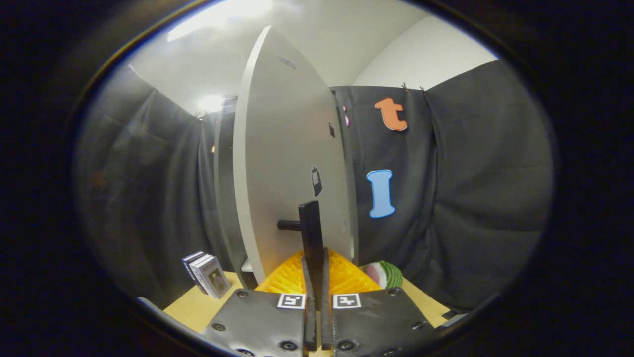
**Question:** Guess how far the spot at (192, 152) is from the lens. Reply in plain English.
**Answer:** Seen from the camera, the spot at (192, 152) lies at a depth of 85.7 centimeters.

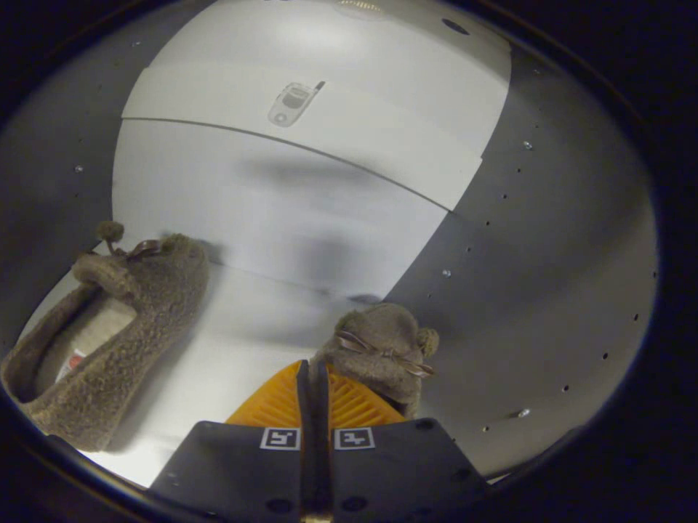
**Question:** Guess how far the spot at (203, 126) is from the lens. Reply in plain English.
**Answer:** Seen from the camera, the spot at (203, 126) lies at a depth of 14.0 centimeters.

